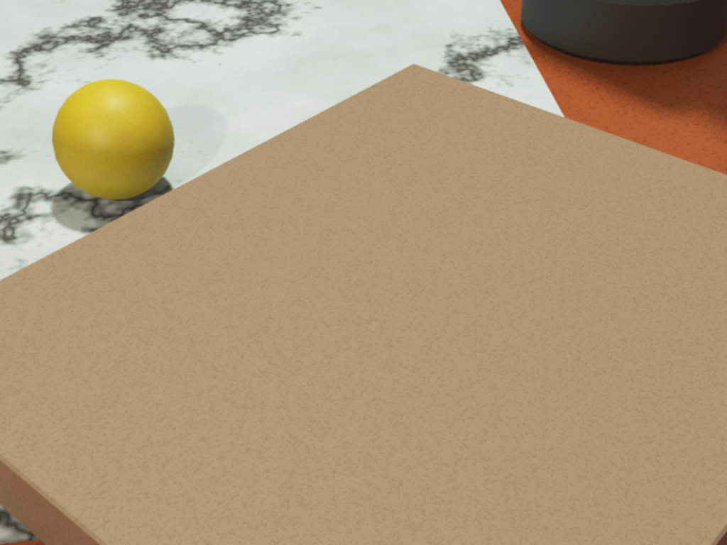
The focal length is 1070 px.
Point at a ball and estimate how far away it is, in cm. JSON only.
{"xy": [113, 139], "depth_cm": 38.1}
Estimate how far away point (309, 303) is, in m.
0.316
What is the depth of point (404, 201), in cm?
36.0
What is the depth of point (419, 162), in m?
0.381
